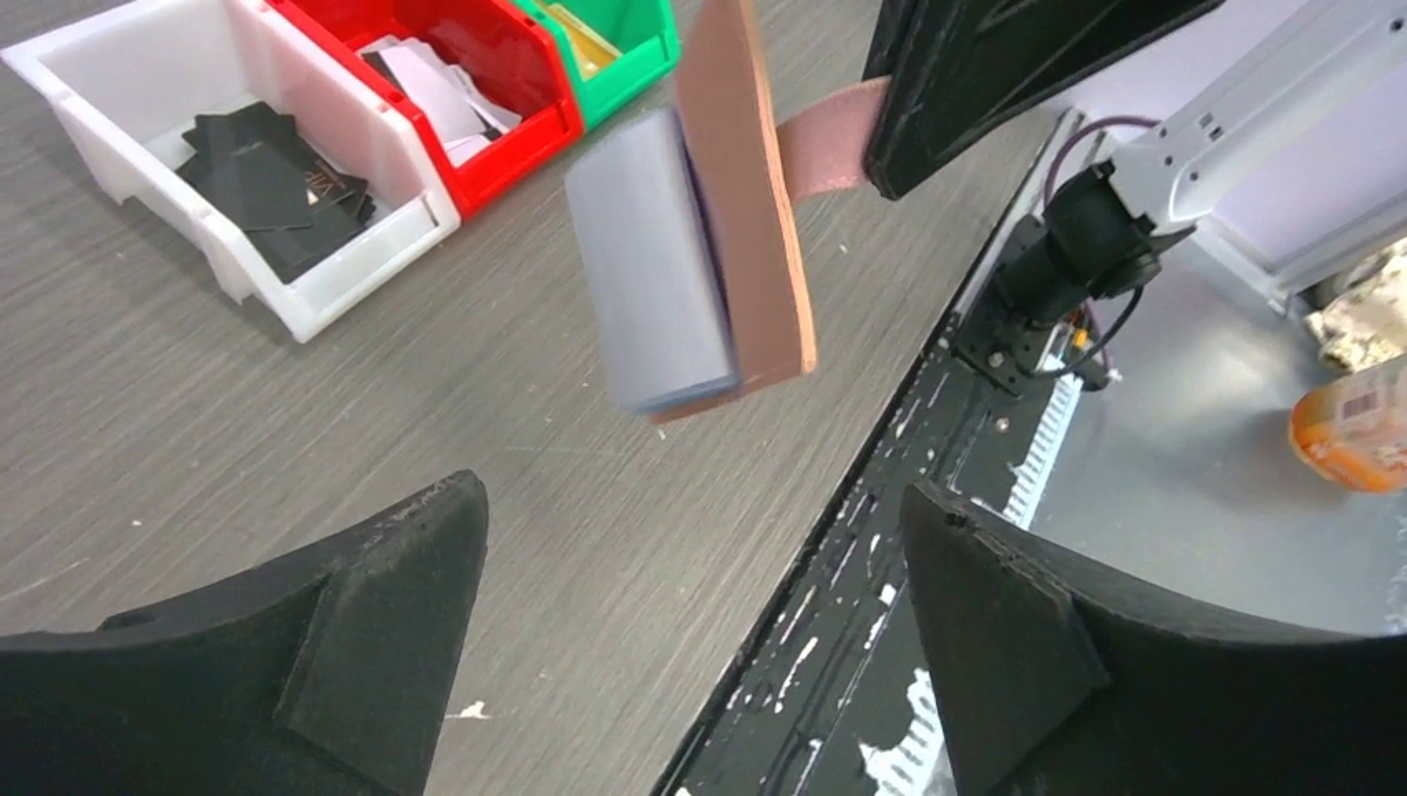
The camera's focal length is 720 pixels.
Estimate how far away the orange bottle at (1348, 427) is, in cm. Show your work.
Actual span: about 10.3 cm
Opposite edges: (1348, 377), (1348, 488)
Span in the image = 488 - 377 = 111 px
Distance from the camera = focal length * actual span / span in the image = 720 * 10.3 / 111 = 66.8 cm
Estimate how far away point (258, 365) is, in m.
0.393
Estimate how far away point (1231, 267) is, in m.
0.758
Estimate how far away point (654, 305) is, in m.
0.176
